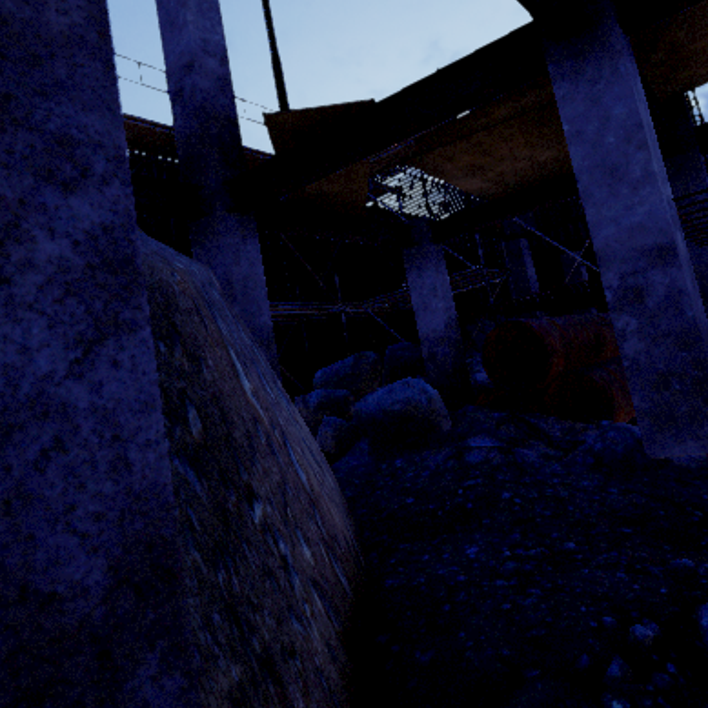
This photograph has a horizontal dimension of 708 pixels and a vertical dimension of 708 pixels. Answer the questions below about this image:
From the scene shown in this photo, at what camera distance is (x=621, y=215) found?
4349 millimetres

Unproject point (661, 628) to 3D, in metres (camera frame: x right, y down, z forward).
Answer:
(1.62, 1.41, 3.08)

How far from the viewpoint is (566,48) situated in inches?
176

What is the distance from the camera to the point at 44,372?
616mm

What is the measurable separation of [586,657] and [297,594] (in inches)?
57.4

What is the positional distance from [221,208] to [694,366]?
5.69m

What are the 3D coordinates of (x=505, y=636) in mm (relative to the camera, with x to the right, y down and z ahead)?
(819, 1466, 3217)

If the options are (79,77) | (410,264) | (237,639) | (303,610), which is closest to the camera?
(79,77)

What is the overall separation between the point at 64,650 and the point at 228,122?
8.07 m

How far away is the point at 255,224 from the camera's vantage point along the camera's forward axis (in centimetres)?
784

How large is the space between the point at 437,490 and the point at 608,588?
221 cm

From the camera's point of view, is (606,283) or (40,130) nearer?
(40,130)

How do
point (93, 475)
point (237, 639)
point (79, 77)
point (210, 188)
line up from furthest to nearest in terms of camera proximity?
point (210, 188) > point (237, 639) > point (79, 77) > point (93, 475)

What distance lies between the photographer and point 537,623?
3256 millimetres

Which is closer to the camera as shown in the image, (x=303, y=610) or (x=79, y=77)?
(x=79, y=77)

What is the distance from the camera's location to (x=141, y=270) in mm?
712

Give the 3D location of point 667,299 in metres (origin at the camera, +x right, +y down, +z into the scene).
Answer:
(2.40, -0.43, 4.21)

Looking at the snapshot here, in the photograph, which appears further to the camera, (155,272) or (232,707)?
(155,272)

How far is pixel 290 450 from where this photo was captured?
4.14 meters

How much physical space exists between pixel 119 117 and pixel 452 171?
835 centimetres

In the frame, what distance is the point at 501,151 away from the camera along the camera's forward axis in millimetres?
7952

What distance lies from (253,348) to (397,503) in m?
2.03

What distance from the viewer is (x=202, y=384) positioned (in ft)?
11.0
